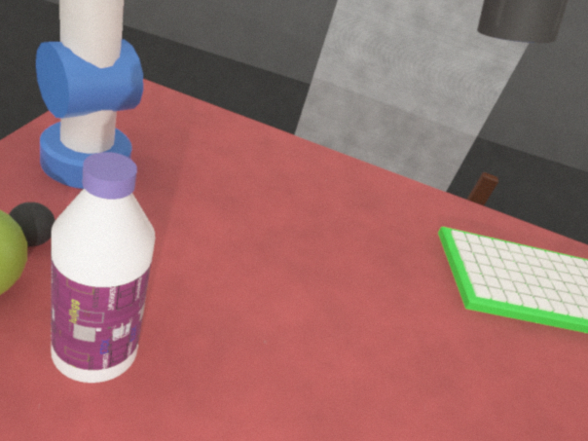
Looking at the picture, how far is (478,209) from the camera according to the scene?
0.75 metres

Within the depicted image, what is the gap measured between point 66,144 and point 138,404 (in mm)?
289

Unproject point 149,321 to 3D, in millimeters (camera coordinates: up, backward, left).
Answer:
(-85, -440, 122)

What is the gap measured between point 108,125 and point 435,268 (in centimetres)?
39.4

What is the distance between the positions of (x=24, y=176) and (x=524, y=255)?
1.923ft

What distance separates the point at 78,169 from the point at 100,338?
234 millimetres

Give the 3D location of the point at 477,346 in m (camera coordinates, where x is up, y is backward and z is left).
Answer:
(-0.126, -0.530, -0.184)

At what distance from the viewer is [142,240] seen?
1.080 feet

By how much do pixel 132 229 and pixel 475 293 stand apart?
1.298ft

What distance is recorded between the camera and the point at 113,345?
365 millimetres

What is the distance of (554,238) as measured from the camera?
74.8 cm

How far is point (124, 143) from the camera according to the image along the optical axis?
571mm

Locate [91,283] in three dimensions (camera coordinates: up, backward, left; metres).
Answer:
(-0.039, -0.321, 0.124)

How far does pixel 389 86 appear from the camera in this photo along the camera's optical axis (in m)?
1.49

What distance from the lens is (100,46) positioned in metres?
0.48

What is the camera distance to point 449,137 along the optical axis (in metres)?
1.53

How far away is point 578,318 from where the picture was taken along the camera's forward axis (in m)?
0.59
